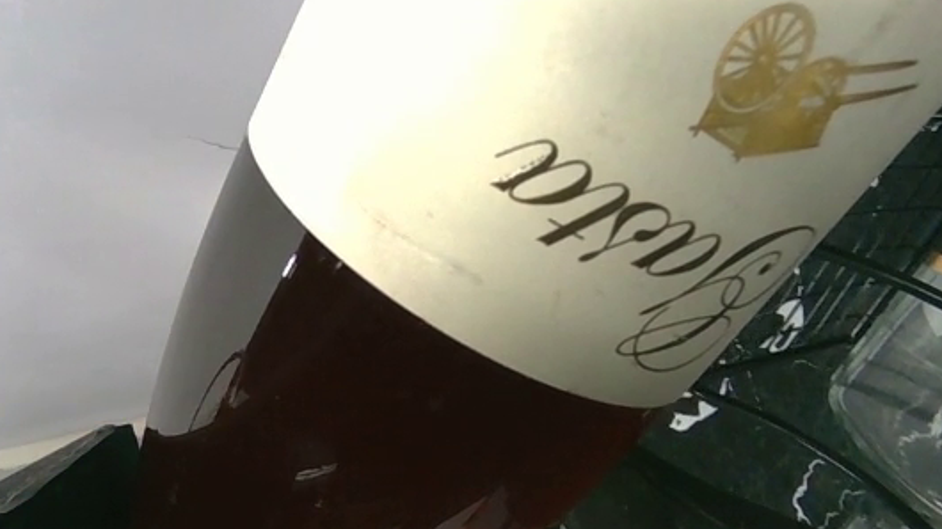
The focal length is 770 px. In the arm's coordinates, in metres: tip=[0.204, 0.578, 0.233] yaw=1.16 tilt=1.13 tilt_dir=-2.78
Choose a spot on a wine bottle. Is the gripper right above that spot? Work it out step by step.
Wine bottle: at (594, 96)
Spot straight below the gripper: (847, 332)
Error right in the picture ≈ 0.070 m, ignoring height (the point only appears left of the landing spot because of the viewpoint)
Error up in the picture ≈ 0.055 m
Picture right, in the arm's axes = (cos(yaw), sin(yaw)) = (cos(1.16), sin(1.16)) = (0.399, 0.917)
Picture up, in the arm's axes = (-sin(yaw), cos(yaw)) = (-0.917, 0.399)
Move = error right · picture right + error up · picture up = 0.070 · (0.399, 0.917) + 0.055 · (-0.917, 0.399) = (-0.023, 0.086) m
Target = tip + move = (0.204, 0.578) + (-0.023, 0.086) = (0.181, 0.664) m
Distance to move = √((-0.023)² + 0.086²) = 0.089 m
Lined up (within 0.02 m)? 0.089 ≥ 0.02, so no
